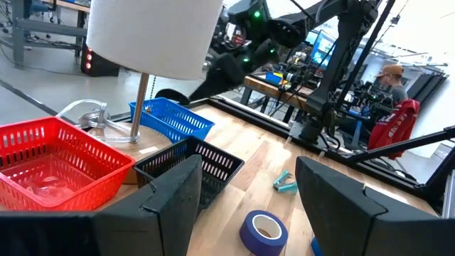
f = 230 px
### How should the gripper move sideways to get away from the teal staple remover: to the left or to the right?
a. left
b. right
a

### Can you tell me whether the blue tape roll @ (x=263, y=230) is within 10 cm of the gripper's fingertips in a straight line?
a. No
b. Yes
a

### which vertical way in the frame should the gripper move to line up with the teal staple remover?
a. down
b. up
a

### Would the gripper's fingertips be past the teal staple remover after a 74 cm push forward?
a. No
b. Yes
b

